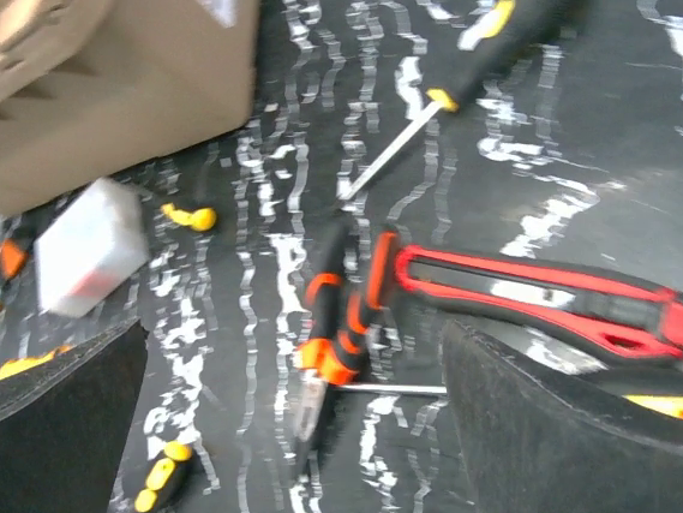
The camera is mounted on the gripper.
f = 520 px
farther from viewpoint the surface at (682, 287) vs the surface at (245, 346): the surface at (245, 346)
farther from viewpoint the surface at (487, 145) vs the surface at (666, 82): the surface at (487, 145)
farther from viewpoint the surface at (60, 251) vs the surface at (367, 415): the surface at (60, 251)
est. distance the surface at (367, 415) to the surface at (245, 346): 0.11 meters
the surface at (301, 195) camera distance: 0.38 meters
